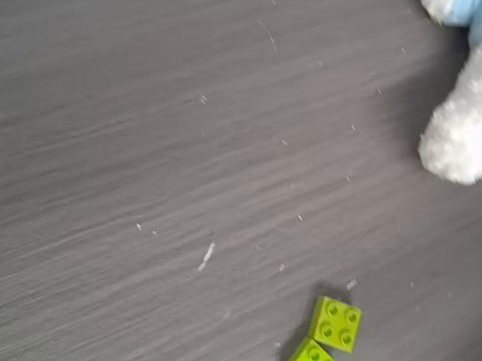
**How much jaw opening does the lime-green studded square brick at pixel 337,319 require? Tell me briefly.**
Close to 36 millimeters.

**Could you estimate how far the lime-green studded square brick at pixel 337,319 is from the camera? Tell me briefly.**
Around 288 millimeters.

